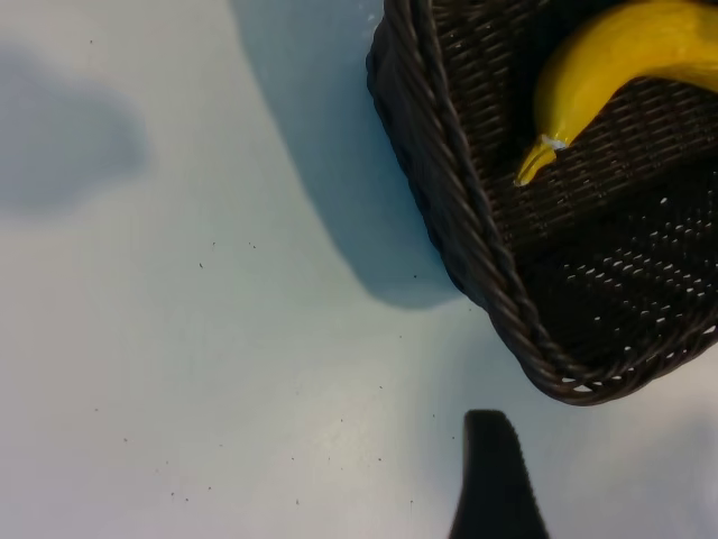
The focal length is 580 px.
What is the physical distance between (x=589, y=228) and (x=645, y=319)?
2.78 inches

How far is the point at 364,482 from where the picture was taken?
0.891 feet

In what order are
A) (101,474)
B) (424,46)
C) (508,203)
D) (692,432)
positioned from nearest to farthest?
(424,46) → (101,474) → (508,203) → (692,432)

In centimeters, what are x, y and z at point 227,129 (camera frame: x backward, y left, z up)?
(-23.9, 5.7, 5.1)

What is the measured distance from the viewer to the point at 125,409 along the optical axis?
0.755 ft

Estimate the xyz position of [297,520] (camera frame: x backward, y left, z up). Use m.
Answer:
(-0.260, 0.031, -0.118)

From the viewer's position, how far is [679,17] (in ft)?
0.872

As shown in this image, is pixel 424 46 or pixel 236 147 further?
pixel 236 147

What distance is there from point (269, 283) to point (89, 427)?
0.088 meters

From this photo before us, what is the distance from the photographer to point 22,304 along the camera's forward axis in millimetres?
214

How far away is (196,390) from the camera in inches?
9.45

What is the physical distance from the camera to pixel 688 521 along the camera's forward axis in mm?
355

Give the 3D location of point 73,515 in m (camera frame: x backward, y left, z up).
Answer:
(-0.225, 0.113, -0.101)

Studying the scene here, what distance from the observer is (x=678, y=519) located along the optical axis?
1.154ft

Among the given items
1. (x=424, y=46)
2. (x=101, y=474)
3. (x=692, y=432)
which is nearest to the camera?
(x=424, y=46)

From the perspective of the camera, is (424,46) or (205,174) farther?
(205,174)

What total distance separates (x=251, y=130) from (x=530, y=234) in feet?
0.471

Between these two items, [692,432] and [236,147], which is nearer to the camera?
[236,147]

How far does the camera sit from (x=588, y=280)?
0.273m

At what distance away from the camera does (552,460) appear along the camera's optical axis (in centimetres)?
31.3

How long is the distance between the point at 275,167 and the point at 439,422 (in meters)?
0.145

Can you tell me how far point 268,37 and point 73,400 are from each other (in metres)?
0.163

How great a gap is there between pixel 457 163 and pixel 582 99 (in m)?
0.100
